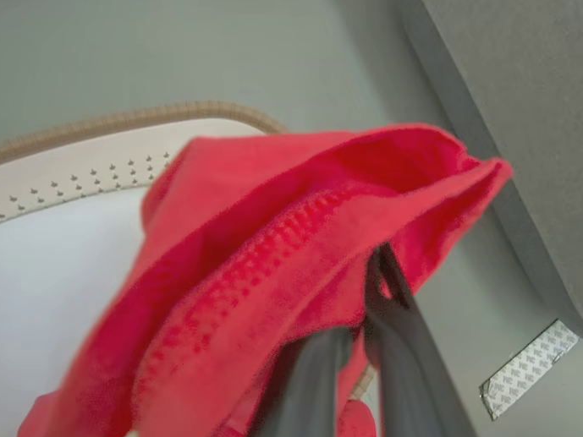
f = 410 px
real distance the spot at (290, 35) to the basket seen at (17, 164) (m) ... 0.363
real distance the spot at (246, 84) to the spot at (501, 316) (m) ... 0.421
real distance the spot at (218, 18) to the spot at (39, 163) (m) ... 0.312
